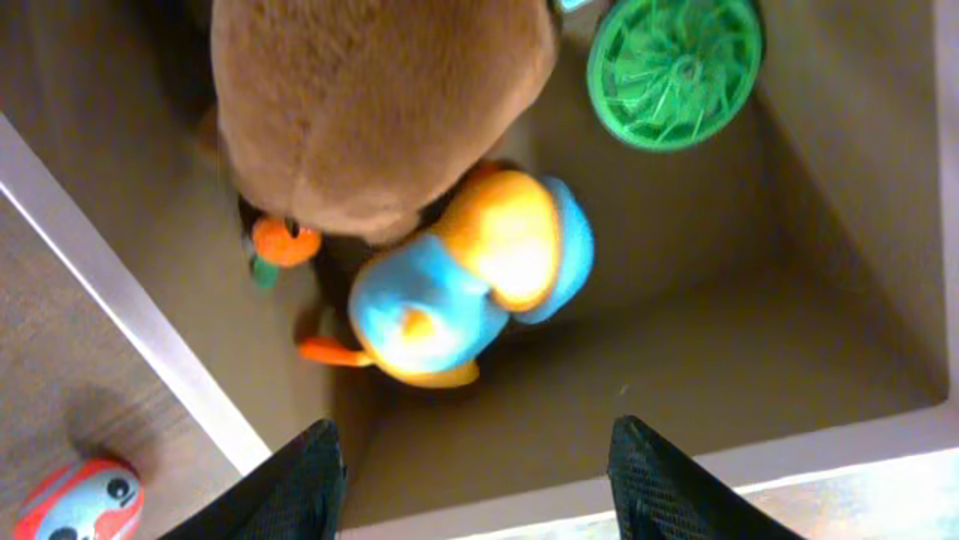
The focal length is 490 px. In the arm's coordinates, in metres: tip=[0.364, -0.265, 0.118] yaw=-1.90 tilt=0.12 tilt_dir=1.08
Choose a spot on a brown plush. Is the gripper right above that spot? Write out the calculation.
Brown plush: pixel (375, 89)
Spot straight below the gripper: (504, 274)
Offset right in the picture ≈ -0.032 m
Offset up in the picture ≈ 0.061 m
Picture right, in the arm's axes = (cos(yaw), sin(yaw)) = (cos(-1.90), sin(-1.90)) = (-0.323, -0.946)
Picture up, in the arm's axes = (-sin(yaw), cos(yaw)) = (0.946, -0.323)
Move = offset right * picture right + offset up * picture up = -0.032 * (-0.323, -0.946) + 0.061 * (0.946, -0.323) = (0.068, 0.011) m
Target = tip + move = (0.364, -0.265) + (0.068, 0.011) = (0.432, -0.254) m
Length of the move = sqrt(0.068^2 + 0.011^2) = 0.069 m
Lined up (within 0.02 m)? 0.069 >= 0.02, so no
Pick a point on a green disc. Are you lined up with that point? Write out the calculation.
Green disc: pixel (678, 47)
Spot straight below the gripper: (504, 274)
Offset right in the picture ≈ 0.049 m
Offset up in the picture ≈ 0.072 m
Picture right, in the arm's axes = (cos(yaw), sin(yaw)) = (cos(-1.90), sin(-1.90)) = (-0.323, -0.946)
Picture up, in the arm's axes = (-sin(yaw), cos(yaw)) = (0.946, -0.323)
Move = offset right * picture right + offset up * picture up = 0.049 * (-0.323, -0.946) + 0.072 * (0.946, -0.323) = (0.052, -0.070) m
Target = tip + move = (0.364, -0.265) + (0.052, -0.070) = (0.416, -0.335) m
Length of the move = sqrt(0.052^2 + (-0.070)^2) = 0.087 m
Lined up (within 0.02 m)? 0.087 >= 0.02, so no
